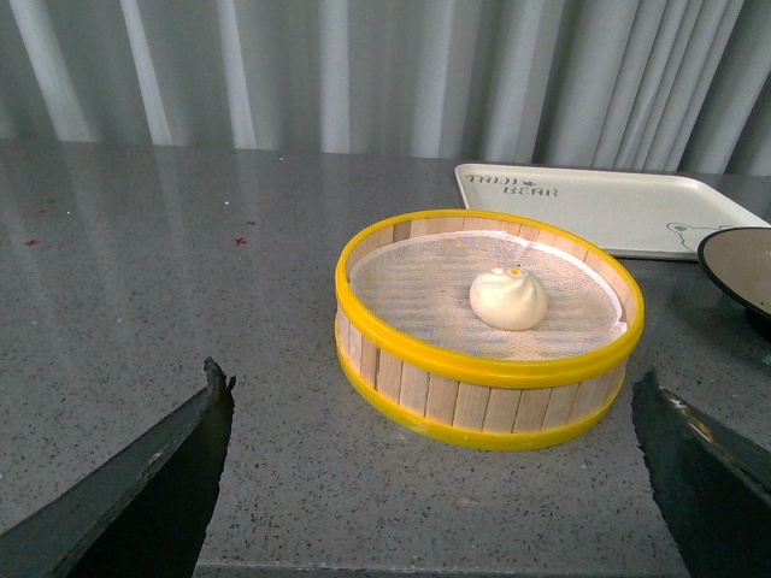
Q1. how far apart the cream-white bun at (508, 298) and the round yellow-rimmed wooden steamer basket at (482, 411)
A rough figure will do.
A1. ~10 cm

Q2. Looking at the cream-white bun, how wide is it? A rough figure will do.
A2. ~6 cm

Q3. Ranking the cream-white bun and the round yellow-rimmed wooden steamer basket by distance from the camera, which comes out farther?
A3. the cream-white bun

